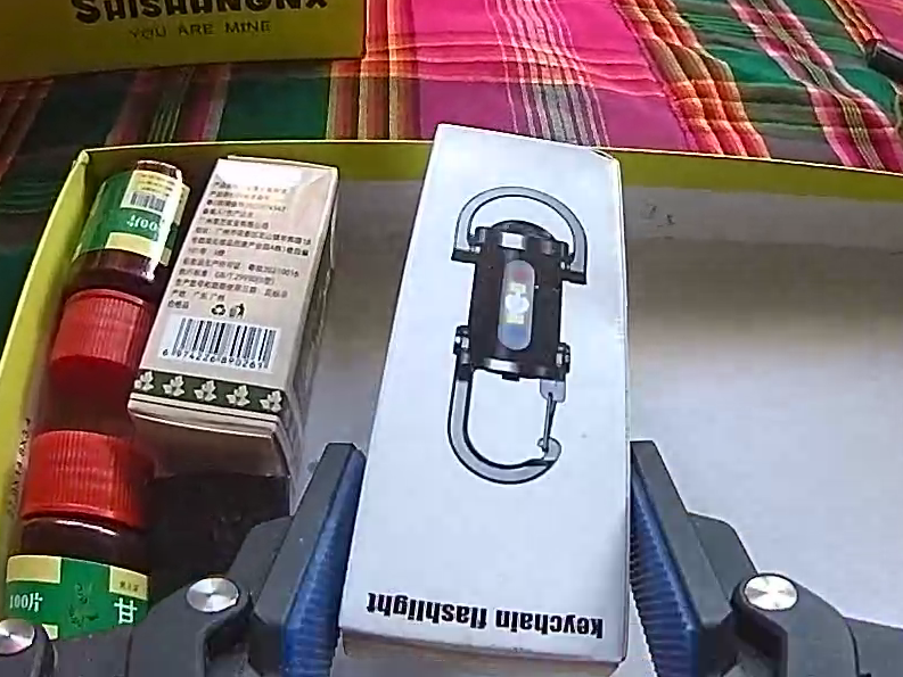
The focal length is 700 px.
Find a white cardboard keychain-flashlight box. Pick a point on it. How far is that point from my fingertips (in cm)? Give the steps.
Where the fingertips would meet: at (489, 459), depth ≈ 13.1 cm
White cardboard keychain-flashlight box: at (494, 508), depth ≈ 9.9 cm
Forward = object depth - fingertip depth = 9.9 - 13.1 = -3.2 cm
Right of the fingertips ≈ 0.1 cm
Down from the fingertips ≈ -0.1 cm
Total distance = √(forward² + right² + down²) = √((-3.2)² + 0.1² + (-0.1)²) = 3.2 cm
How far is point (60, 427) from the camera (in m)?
0.12
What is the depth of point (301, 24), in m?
0.23
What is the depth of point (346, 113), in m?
0.23
